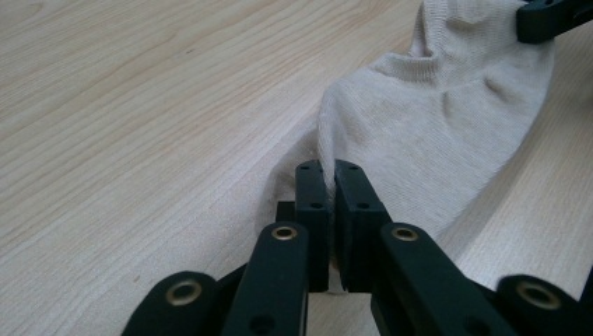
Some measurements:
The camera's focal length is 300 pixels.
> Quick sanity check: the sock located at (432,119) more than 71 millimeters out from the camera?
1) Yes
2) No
1) Yes
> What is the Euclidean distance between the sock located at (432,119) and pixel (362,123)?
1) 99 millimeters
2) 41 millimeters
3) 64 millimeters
2) 41 millimeters
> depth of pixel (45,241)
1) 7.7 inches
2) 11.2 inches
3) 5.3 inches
3) 5.3 inches
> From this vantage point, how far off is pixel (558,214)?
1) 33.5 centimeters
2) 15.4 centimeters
2) 15.4 centimeters
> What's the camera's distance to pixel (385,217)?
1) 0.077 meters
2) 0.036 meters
1) 0.077 meters
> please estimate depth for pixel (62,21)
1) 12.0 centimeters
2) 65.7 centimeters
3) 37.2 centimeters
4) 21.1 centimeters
4) 21.1 centimeters
